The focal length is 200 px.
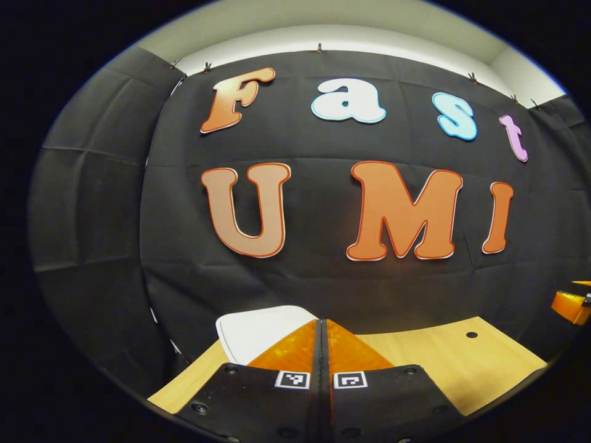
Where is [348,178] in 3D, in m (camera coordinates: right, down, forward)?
(0.147, -0.141, 0.533)

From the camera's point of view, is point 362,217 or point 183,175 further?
point 183,175

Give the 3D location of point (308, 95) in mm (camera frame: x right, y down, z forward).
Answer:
(25, -486, 542)

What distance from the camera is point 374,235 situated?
1.741 feet

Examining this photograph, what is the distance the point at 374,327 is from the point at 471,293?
429 mm

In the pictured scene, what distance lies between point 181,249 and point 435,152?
95.0cm

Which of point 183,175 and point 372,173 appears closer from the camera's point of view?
point 372,173

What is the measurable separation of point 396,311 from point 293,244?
1.502 feet

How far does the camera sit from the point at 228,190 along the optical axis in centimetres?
60.8

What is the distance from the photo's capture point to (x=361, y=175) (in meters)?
0.517

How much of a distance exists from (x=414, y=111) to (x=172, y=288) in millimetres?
1176

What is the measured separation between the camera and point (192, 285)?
665 millimetres

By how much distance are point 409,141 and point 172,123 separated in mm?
910

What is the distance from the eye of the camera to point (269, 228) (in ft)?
1.903

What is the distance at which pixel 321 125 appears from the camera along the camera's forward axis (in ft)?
1.775

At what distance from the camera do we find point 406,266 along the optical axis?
1.751 ft

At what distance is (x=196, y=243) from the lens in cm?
65.5

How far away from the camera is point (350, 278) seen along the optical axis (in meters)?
0.573

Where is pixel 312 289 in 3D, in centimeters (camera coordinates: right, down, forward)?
(5.0, 25.0, 60.2)

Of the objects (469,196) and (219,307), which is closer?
(469,196)

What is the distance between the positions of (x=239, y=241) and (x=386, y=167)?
0.521 metres
